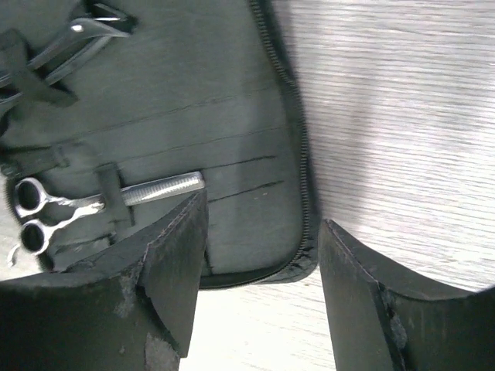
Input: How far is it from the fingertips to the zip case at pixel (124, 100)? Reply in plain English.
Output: It's 11.4 centimetres.
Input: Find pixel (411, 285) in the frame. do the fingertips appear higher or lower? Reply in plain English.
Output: The fingertips are higher in the frame.
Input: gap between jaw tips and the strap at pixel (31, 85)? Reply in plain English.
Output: 16.6 centimetres in a straight line.
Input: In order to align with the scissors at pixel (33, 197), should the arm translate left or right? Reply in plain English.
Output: Left, judging by the image.
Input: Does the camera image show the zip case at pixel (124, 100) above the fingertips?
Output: Yes.
